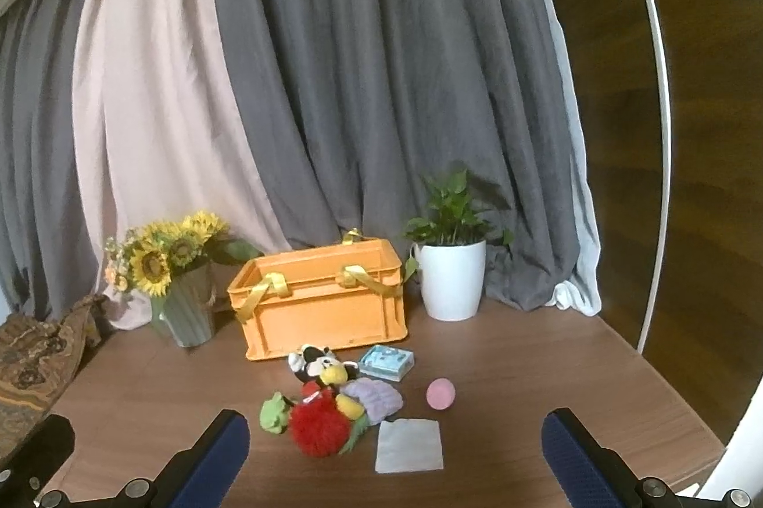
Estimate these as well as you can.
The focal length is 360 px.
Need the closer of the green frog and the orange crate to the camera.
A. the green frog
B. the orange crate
A
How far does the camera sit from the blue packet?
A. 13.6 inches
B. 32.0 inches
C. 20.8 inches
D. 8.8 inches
C
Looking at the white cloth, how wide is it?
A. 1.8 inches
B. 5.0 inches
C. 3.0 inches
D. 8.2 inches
C
